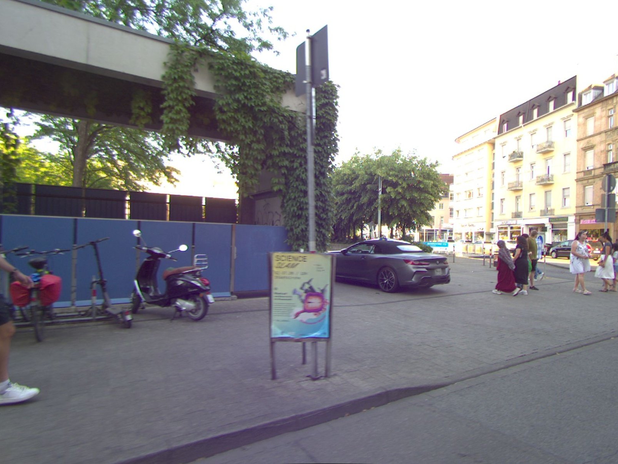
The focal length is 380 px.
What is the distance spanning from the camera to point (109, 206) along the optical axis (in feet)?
34.6

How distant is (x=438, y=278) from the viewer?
10023 mm

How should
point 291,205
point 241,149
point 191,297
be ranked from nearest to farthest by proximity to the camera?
point 191,297, point 241,149, point 291,205

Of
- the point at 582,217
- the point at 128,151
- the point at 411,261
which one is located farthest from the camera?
the point at 582,217

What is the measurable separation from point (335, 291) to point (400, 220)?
615 inches

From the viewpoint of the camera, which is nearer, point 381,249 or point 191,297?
point 191,297

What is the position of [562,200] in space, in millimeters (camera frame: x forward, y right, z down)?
(46102, 31879, -3778)

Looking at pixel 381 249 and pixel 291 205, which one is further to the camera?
pixel 381 249

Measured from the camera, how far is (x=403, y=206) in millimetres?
23412

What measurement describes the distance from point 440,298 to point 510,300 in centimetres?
170

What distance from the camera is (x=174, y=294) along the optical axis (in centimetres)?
632

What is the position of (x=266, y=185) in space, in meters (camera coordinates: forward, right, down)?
(10.63, -1.17, -1.25)

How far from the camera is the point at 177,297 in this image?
246 inches

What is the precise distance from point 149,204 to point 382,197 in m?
16.1

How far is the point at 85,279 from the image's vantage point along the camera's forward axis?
694 cm

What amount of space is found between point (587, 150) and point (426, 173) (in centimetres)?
2978

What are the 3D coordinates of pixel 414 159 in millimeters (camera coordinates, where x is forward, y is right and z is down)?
(25299, 7092, -4651)

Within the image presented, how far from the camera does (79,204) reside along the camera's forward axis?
10.2 meters

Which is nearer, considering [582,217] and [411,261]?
[411,261]

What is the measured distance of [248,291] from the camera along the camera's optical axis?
919cm

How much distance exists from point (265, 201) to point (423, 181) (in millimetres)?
14523

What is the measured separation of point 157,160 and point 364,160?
43.2ft

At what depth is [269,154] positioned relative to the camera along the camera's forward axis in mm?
8622
